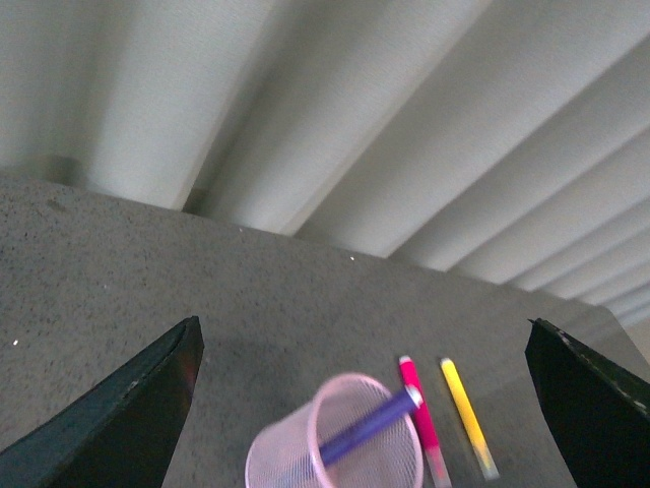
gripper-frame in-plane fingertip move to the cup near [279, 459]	38 mm to the left, 181 mm down
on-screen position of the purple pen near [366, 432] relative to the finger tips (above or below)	below
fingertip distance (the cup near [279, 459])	202 mm
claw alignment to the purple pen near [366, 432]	20 mm to the right, 178 mm down
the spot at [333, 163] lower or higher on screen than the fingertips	higher
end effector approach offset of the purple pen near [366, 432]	100 mm
